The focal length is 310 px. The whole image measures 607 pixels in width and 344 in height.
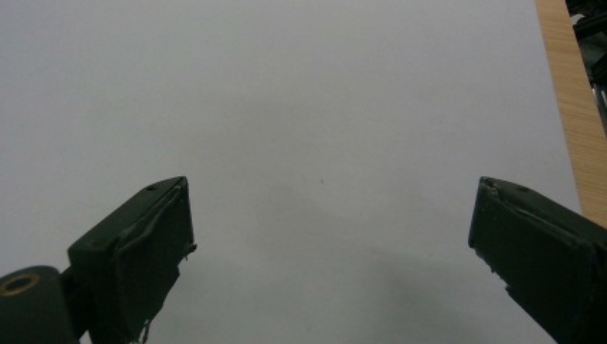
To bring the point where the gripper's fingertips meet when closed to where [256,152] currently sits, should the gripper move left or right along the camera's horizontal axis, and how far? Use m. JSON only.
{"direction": "left", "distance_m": 0.032}

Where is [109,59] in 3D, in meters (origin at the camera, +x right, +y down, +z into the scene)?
(-0.115, -0.066, 0.183)

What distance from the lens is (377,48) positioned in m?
0.194

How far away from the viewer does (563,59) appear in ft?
0.698

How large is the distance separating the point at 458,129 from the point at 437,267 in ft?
0.251

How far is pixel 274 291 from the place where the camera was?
12.3 centimetres

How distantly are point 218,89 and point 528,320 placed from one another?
18.0cm

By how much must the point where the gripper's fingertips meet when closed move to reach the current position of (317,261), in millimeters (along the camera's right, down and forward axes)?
(-3, 31, 18)

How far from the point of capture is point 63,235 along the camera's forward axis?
13.1 cm

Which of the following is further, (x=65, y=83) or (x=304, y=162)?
(x=65, y=83)

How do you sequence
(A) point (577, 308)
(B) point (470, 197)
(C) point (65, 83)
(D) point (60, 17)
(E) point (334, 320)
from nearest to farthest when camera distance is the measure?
(A) point (577, 308) → (E) point (334, 320) → (B) point (470, 197) → (C) point (65, 83) → (D) point (60, 17)

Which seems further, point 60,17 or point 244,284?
point 60,17

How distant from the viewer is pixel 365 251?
0.436 feet

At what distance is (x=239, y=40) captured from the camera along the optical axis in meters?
0.194

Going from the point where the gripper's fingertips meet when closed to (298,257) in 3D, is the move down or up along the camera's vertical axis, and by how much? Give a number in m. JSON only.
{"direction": "down", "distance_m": 0.029}

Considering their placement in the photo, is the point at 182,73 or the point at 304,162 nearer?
the point at 304,162

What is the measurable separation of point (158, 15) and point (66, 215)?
141mm

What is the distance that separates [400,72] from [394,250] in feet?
0.352

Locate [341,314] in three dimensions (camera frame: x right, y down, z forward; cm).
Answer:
(1.5, 5.5, 12.0)

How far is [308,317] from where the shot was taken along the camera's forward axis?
0.119m

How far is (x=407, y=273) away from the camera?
12.9cm

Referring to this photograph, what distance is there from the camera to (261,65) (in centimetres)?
18.4

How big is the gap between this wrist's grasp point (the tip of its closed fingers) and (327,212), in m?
0.031

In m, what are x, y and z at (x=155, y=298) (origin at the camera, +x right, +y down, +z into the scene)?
(-0.034, 0.029, 0.071)

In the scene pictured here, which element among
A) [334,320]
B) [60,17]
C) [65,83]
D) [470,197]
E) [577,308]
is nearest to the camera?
[577,308]

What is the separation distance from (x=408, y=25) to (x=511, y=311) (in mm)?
174

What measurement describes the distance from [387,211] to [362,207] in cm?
1.1
